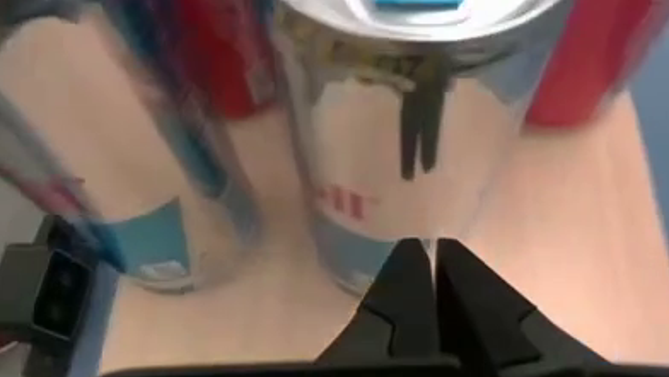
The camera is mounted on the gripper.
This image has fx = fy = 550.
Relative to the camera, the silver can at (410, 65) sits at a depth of 7.3 centimeters.
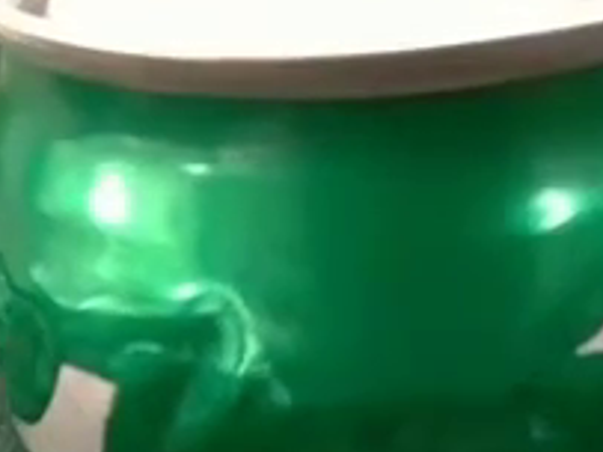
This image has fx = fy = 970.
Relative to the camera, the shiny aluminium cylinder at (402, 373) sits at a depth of 5.6 centimeters.
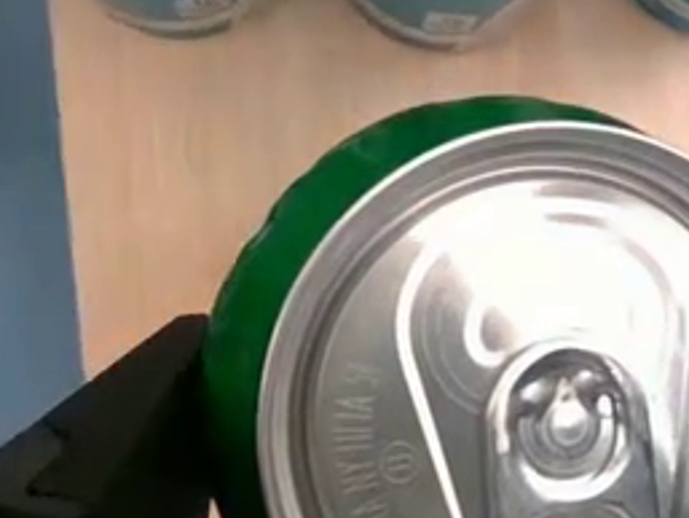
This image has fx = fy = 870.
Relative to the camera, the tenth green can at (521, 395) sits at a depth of 7.3 centimeters.
